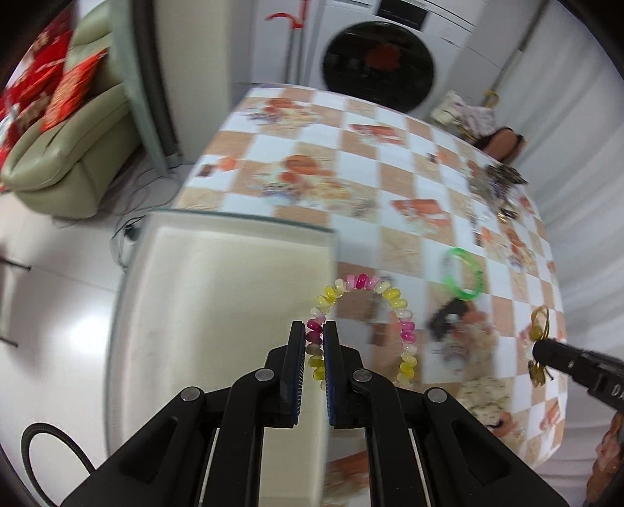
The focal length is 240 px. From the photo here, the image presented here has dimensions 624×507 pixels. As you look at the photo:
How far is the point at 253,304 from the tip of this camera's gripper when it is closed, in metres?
0.118

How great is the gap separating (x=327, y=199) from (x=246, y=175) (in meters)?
0.115

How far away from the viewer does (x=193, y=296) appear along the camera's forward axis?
22.2 centimetres

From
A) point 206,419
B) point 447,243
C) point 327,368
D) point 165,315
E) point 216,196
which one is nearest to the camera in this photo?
point 206,419

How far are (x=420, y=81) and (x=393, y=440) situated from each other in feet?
3.847

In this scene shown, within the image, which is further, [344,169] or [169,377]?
[344,169]

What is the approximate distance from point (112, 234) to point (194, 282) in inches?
37.52

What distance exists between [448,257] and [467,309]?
0.262ft

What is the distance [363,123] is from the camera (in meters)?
0.389

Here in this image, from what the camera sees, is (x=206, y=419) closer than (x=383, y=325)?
Yes

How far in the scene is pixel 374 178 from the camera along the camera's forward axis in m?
0.337

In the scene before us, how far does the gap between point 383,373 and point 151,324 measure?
25.0cm

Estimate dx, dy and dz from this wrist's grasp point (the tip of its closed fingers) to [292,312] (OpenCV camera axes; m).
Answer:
(-0.022, 0.011, 0.106)

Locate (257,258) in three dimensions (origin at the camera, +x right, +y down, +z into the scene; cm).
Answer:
(-6.2, -0.8, 25.2)

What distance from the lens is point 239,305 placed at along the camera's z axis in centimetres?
22.8

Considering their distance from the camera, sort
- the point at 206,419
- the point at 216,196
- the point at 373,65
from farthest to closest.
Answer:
the point at 373,65 → the point at 216,196 → the point at 206,419

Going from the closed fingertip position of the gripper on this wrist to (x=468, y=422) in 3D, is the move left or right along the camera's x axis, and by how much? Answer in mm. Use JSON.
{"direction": "right", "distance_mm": 46}

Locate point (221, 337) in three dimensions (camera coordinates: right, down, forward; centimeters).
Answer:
(-8.9, 6.8, 21.1)

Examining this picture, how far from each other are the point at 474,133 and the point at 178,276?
1.074 m

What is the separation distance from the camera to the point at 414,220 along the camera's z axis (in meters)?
0.319

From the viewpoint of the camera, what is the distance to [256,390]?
0.069m

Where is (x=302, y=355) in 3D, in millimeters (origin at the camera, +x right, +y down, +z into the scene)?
(-5, 36, 93)

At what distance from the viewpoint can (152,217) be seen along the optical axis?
0.220 m

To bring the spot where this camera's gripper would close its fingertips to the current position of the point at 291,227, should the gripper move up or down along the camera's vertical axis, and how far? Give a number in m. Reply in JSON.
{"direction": "up", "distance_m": 0.075}

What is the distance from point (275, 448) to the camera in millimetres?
179

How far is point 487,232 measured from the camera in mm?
347
